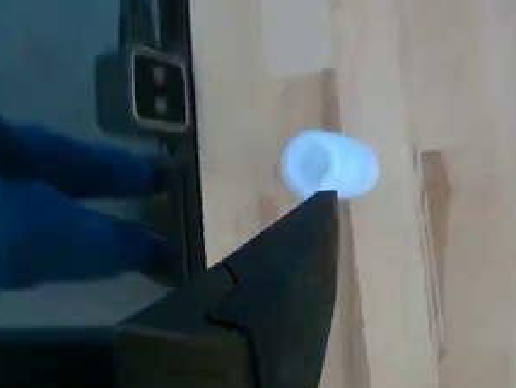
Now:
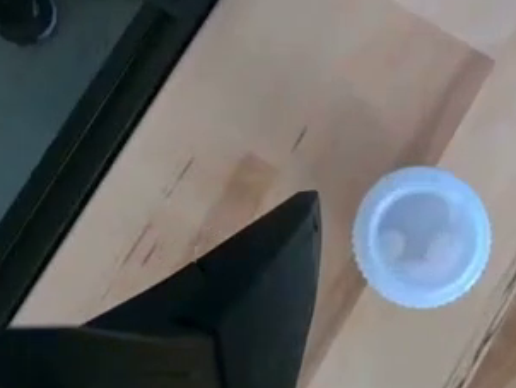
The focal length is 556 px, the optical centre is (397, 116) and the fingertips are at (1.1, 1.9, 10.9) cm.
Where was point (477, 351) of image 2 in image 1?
[422, 206]
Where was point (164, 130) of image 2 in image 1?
[217, 215]
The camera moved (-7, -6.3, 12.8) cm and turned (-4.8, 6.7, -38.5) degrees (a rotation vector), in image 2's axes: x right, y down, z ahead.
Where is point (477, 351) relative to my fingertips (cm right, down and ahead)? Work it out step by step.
Match in image 1: (422, 206)
Lens distortion: small
Without the rotation = (422, 206) rotated by (4.8, -6.7, 38.5) degrees = (315, 138)
Disparity in y = 138 - 351 = -213 px
Pixels from centre = 138 - 116 = 22 px
Depth = (focal length * move down - pixels from centre * move ahead) / disparity = (556 * (-6.3) - 22 * 12.8) / (-213) = (-3502.8 - 281.6) / (-213) = -3784.4 / (-213) = 17.8 cm
Right of the camera = (x - centre x) * depth / focal length = (477 - 397) * 17.8 / 556 = 2.6 cm
Down from the camera = (y - centre y) * depth / focal length = (351 - 116) * 17.8 / 556 = 7.5 cm
From the fingertips = (right, down, depth) - fingertips = (2.6, 7.5, 17.8) - (1.1, 1.9, 10.9) = (1.5, 5.6, 6.9) cm
Between the fingers? no
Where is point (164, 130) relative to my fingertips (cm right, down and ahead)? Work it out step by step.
Match in image 1: (217, 215)
Lens distortion: small
Without the rotation = (217, 215) rotated by (4.8, -6.7, 38.5) degrees = (138, 14)
Disparity in y = 14 - 130 = -116 px
Pixels from centre = 14 - 116 = -102 px
Depth = (focal length * move down - pixels from centre * move ahead) / disparity = (556 * (-6.3) - (-102) * 12.8) / (-116) = (-3502.8 - (-1305.6)) / (-116) = -2197.2 / (-116) = 18.9 cm
Right of the camera = (x - centre x) * depth / focal length = (164 - 397) * 18.9 / 556 = -7.9 cm
Down from the camera = (y - centre y) * depth / focal length = (130 - 116) * 18.9 / 556 = 0.5 cm
From the fingertips = (right, down, depth) - fingertips = (-7.9, 0.5, 18.9) - (1.1, 1.9, 10.9) = (-9.0, -1.4, 8.0) cm
Between the fingers? no
